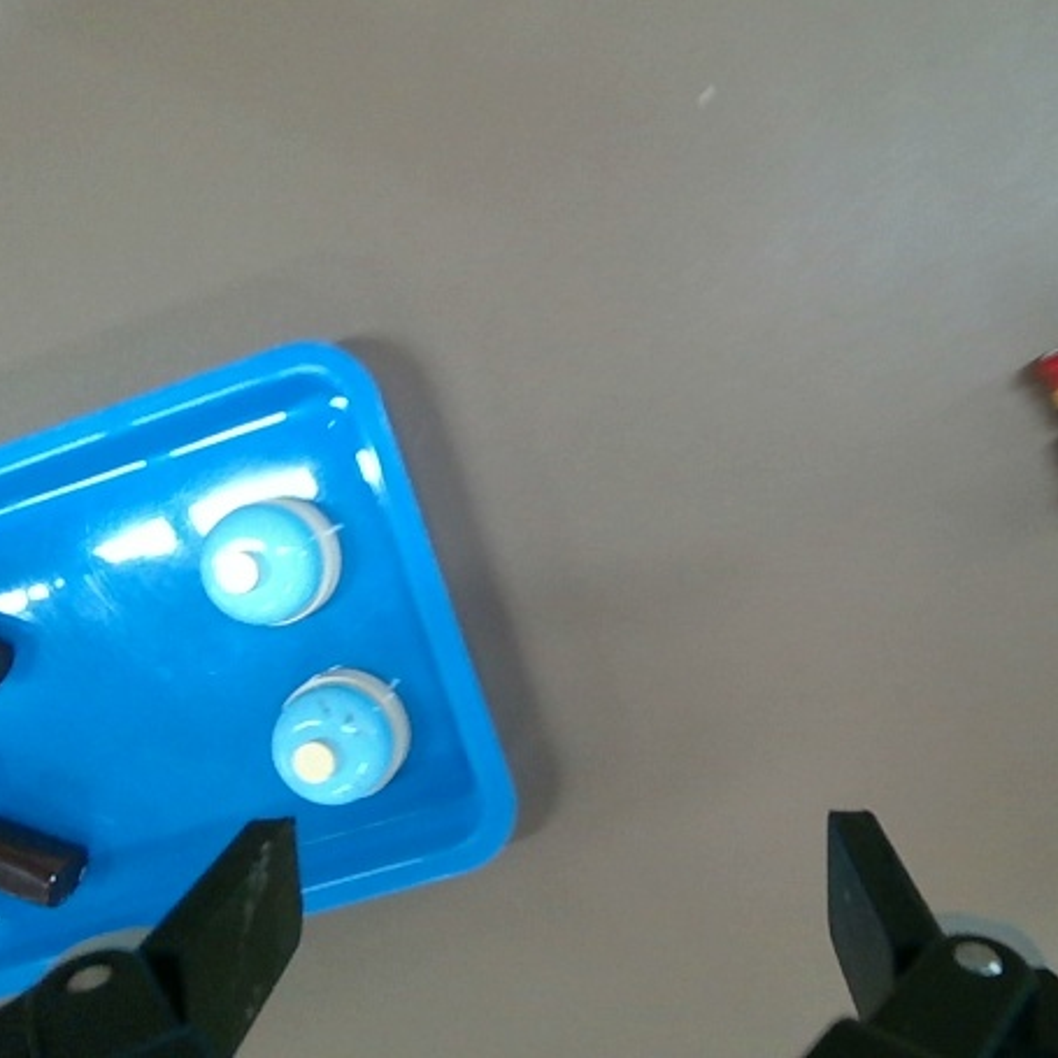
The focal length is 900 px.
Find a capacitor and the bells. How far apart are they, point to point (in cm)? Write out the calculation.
Capacitor: pixel (12, 861), depth: about 45.2 cm
Bells: pixel (268, 566), depth: about 41.7 cm
Offset in the image plane: about 21.1 cm
Depth offset = 45.2 - 41.7 = 3.5 cm
Distance = sqrt(offset in the image plane^2 + depth offset^2) = sqrt(21.1^2 + 3.5^2) = 21.4 cm
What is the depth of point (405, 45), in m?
0.42
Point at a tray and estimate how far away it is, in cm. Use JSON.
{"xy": [449, 638], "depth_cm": 42.1}
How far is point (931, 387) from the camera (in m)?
0.42
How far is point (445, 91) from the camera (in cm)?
42.4
